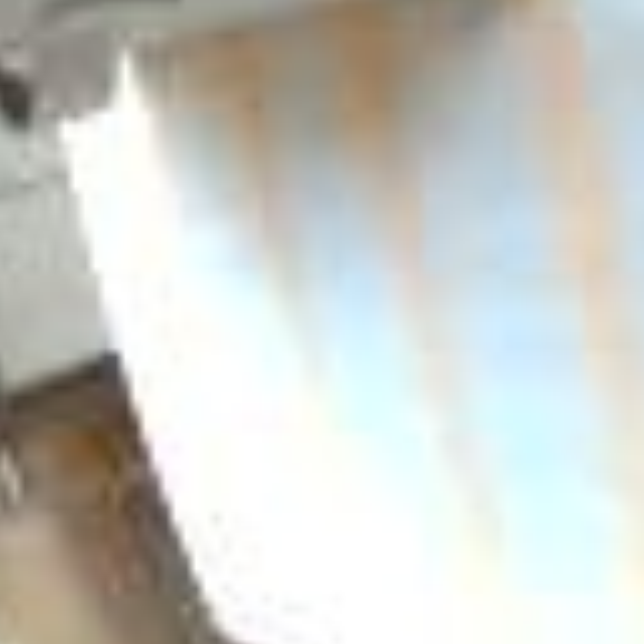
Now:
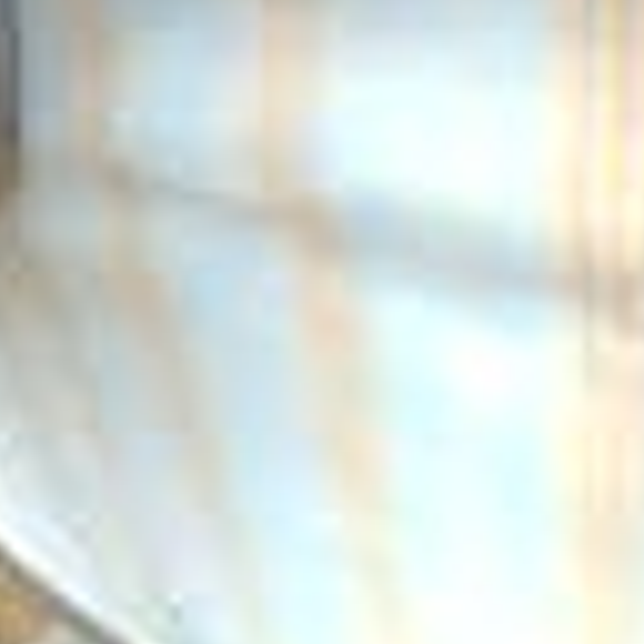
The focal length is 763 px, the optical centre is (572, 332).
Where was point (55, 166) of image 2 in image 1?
out of view
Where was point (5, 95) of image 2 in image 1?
out of view
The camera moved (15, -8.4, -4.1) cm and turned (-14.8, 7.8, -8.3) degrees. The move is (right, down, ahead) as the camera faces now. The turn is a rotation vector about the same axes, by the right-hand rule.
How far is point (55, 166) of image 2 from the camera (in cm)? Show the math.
In image 1: out of view, so can't triangulate
Depth ≈ 18.1 cm
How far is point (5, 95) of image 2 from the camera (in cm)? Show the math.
In image 1: out of view, so can't triangulate
Depth ≈ 17.3 cm
